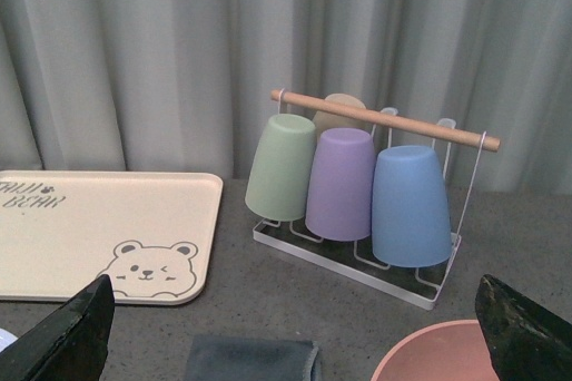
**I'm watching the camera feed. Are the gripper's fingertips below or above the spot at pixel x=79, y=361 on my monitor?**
Above

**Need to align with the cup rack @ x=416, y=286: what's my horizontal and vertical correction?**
Right 17.5 cm, down 27.0 cm

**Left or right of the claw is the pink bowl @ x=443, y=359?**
Right

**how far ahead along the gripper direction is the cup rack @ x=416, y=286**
29.2 cm

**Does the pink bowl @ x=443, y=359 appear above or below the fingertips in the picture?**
Below

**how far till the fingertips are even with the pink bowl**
14.6 cm

